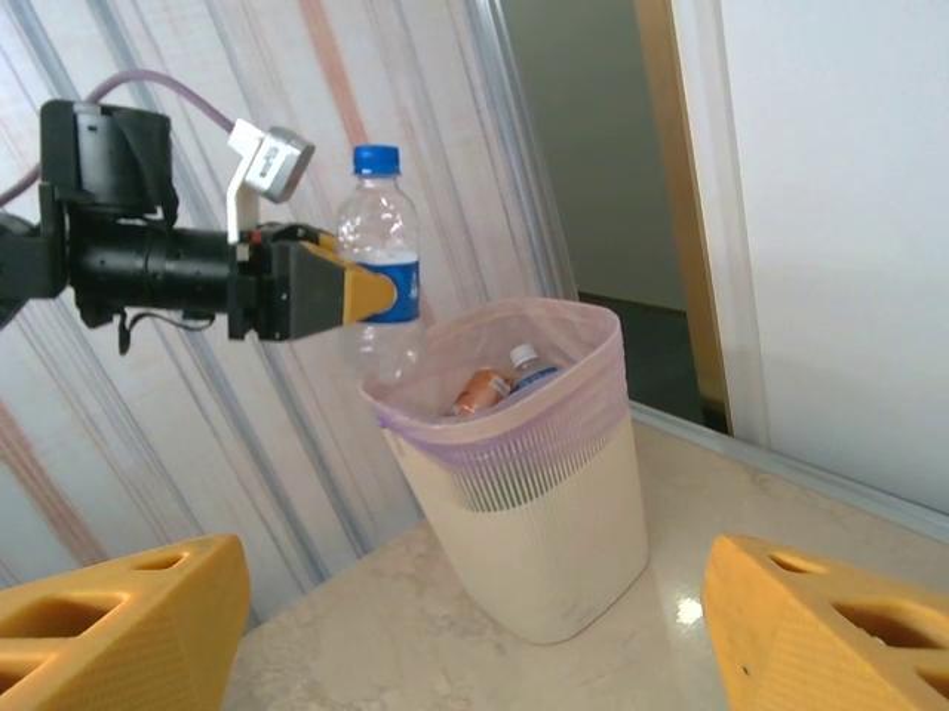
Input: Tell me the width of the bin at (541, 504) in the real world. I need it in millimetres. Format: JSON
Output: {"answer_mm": 236}
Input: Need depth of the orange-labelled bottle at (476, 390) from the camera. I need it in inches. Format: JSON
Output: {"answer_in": 27.7}
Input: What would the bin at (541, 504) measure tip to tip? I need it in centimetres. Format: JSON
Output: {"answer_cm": 39.0}
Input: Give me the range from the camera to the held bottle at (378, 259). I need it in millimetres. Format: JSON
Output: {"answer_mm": 378}
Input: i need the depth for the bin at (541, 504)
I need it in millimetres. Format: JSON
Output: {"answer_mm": 543}
